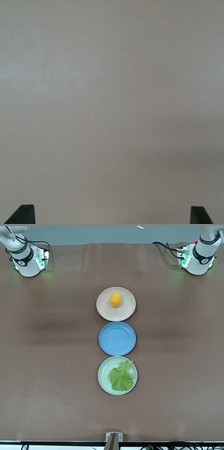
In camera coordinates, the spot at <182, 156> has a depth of 62.6 centimetres.
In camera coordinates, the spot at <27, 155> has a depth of 63.8 centimetres.
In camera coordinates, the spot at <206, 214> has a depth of 13.3 centimetres.
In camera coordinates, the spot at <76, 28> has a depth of 61.2 centimetres.
